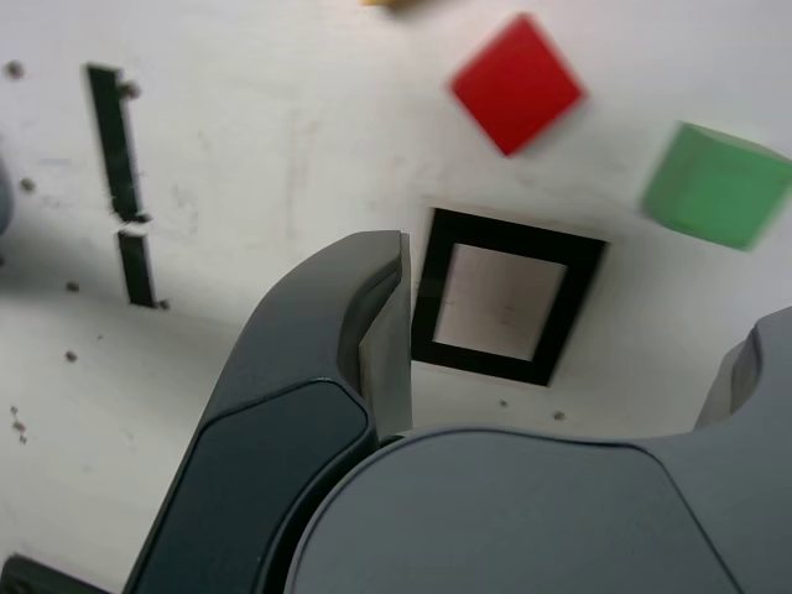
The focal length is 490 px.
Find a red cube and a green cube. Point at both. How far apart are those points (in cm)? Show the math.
Red cube: pixel (517, 86), depth ≈ 19.0 cm
Green cube: pixel (715, 191), depth ≈ 19.9 cm
Gap across the image ≈ 9.4 cm
Depth gap = 19.9 − 19.0 = 0.9 cm
Total distance = √(gap across the image² + depth gap²) = √(9.4² + 0.9²) = 9.4 cm
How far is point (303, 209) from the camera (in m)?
0.272
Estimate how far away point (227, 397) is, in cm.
7.7
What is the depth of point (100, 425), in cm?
39.5
